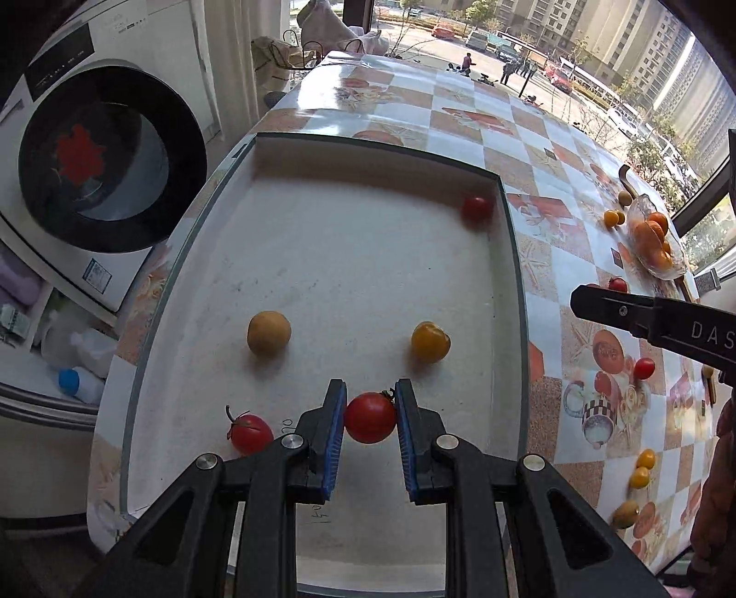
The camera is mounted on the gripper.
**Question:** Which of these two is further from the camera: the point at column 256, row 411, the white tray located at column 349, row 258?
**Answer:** The white tray located at column 349, row 258.

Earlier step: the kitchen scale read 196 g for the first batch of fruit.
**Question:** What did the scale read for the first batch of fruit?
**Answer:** 196 g

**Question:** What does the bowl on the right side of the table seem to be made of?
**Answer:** Clear glass or plastic

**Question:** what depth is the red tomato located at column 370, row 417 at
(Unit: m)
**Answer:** Approx. 0.109 metres.

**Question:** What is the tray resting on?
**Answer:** A table with a checked, printed cloth

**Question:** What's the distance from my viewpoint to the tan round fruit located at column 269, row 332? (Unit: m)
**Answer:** Approx. 0.139 metres.

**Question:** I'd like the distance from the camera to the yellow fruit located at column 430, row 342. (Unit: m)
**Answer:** Approx. 0.150 metres.

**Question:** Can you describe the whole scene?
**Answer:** A two-fingered gripper holds a small red tomato over a shallow white tray that has a few other small round fruits in it. The tray is on a table with a checked, printed cloth, and more fruit lies to the right along with a clear bowl. A front-loading washing machine is on the left, and a window at the back looks out on a street and tall buildings.

